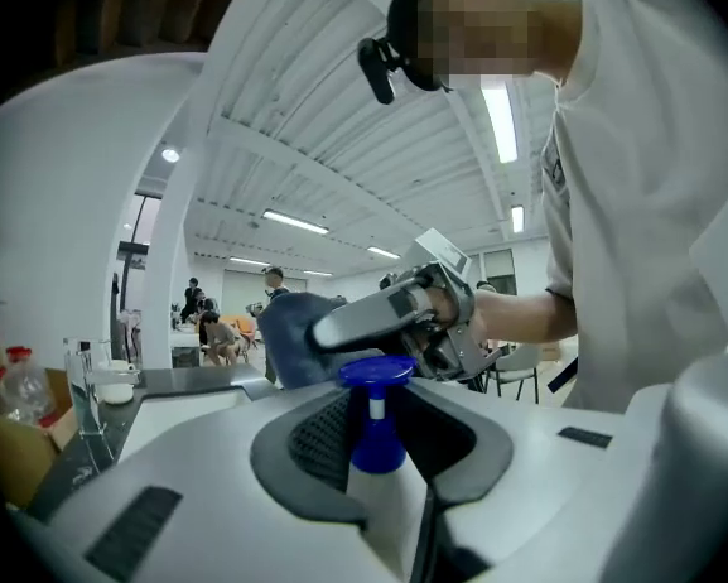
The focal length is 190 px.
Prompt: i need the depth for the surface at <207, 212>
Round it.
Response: about 264 centimetres

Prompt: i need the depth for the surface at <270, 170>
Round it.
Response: about 207 centimetres

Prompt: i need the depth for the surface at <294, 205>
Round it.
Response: about 288 centimetres

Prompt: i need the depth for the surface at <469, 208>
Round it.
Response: about 292 centimetres

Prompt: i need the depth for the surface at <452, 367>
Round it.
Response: about 15 centimetres

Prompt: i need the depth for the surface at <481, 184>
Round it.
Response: about 227 centimetres

